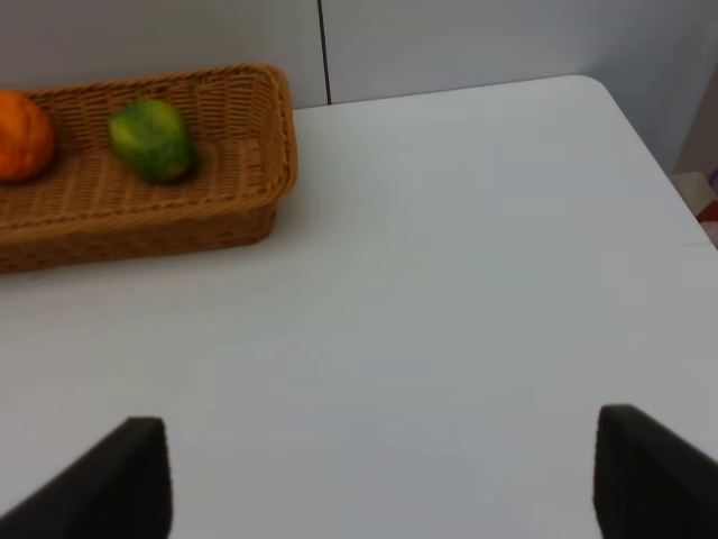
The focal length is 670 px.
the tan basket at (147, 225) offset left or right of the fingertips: left by 15 cm
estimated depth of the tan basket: 48 cm
